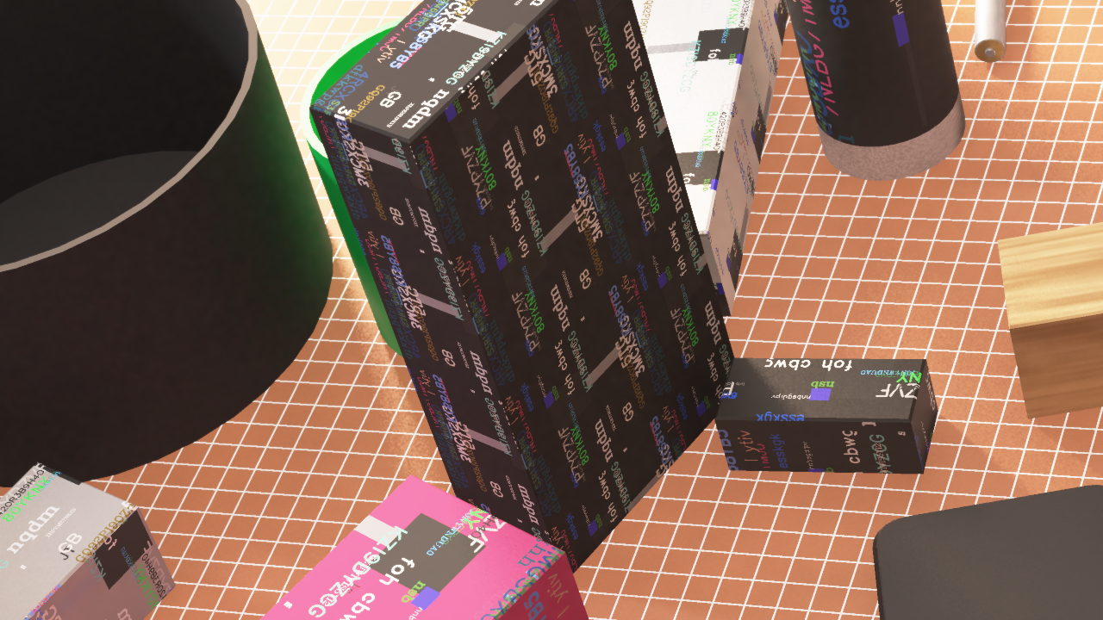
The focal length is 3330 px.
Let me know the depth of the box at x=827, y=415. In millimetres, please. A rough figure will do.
990mm.
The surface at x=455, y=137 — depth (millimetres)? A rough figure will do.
897mm.
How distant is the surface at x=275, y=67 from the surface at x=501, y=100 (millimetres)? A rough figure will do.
331mm.
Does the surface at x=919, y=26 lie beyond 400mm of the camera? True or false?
True.
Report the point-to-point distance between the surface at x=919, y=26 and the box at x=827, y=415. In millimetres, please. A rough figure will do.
146mm.
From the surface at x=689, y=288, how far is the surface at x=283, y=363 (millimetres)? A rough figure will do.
164mm.
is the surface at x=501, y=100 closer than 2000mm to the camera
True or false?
True.
